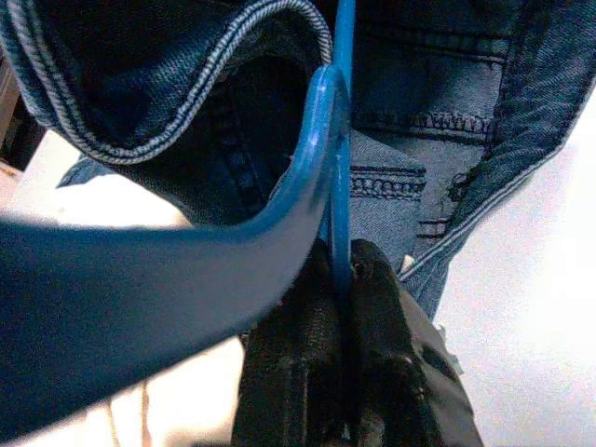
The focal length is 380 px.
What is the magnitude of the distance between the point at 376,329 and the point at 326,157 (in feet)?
0.098

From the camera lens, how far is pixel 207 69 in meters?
0.083

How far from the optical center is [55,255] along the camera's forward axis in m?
0.045

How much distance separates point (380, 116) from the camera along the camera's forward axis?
0.708 feet

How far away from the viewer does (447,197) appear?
0.202 m

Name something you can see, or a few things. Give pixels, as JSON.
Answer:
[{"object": "blue hanger", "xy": [326, 140]}]

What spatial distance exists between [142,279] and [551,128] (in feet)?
0.660

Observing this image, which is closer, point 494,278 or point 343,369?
point 343,369

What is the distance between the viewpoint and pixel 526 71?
20.2 cm

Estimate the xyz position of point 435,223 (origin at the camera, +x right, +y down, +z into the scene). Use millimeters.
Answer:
(71, 0, 200)

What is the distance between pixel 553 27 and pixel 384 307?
0.665ft

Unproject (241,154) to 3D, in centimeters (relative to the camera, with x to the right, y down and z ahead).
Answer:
(-2.1, -2.5, 13.5)

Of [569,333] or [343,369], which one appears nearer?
[343,369]

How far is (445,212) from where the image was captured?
0.201m

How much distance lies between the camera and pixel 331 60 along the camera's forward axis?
9.2cm

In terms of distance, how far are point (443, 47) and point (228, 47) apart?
174 mm

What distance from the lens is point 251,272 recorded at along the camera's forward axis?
0.201 ft
